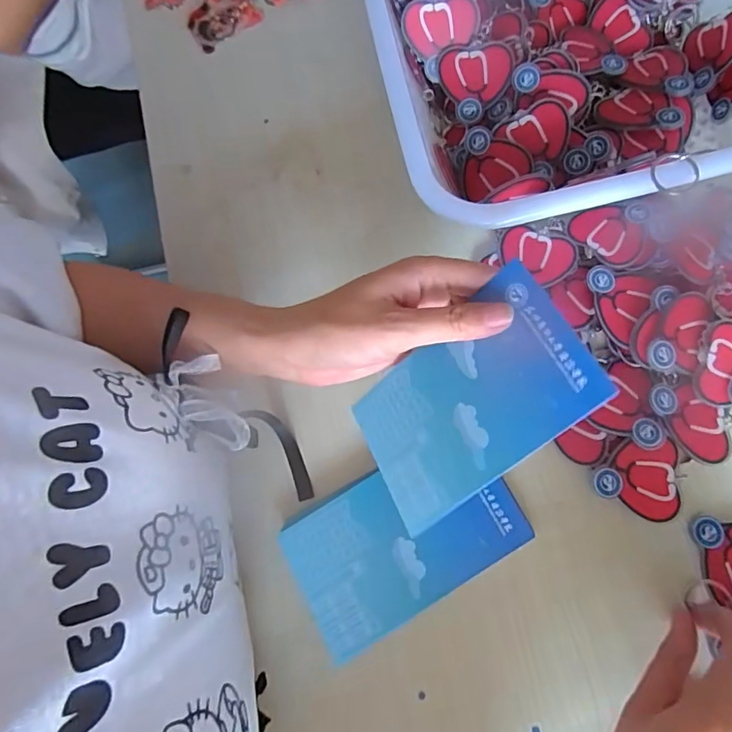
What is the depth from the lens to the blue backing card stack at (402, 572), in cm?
30.5
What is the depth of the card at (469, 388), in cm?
25.6
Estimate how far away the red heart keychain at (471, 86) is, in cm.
35.4
